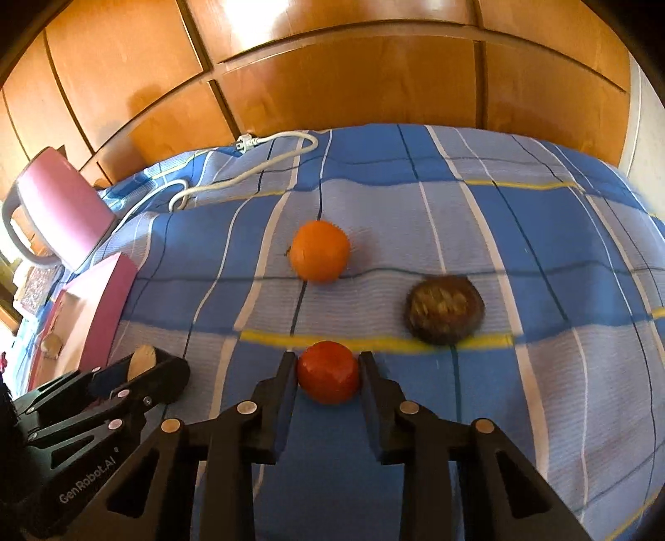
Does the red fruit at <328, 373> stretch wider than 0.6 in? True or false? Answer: True
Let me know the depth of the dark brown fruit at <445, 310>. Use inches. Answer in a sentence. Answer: Its depth is about 5 in.
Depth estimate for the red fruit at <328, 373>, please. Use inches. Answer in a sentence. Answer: I'd say 4 in.
